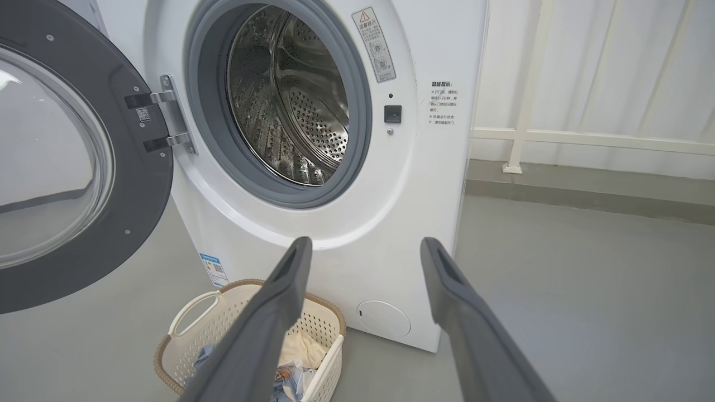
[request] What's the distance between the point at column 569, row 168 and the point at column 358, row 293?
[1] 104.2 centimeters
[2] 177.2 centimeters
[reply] 1
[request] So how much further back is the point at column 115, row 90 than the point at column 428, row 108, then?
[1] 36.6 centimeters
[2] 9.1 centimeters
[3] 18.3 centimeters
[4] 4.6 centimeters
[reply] 2
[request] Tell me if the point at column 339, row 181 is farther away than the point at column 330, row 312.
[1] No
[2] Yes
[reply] 1
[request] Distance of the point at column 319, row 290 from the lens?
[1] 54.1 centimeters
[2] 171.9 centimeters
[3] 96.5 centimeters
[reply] 1
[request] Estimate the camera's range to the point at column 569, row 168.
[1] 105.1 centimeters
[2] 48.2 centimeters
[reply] 1
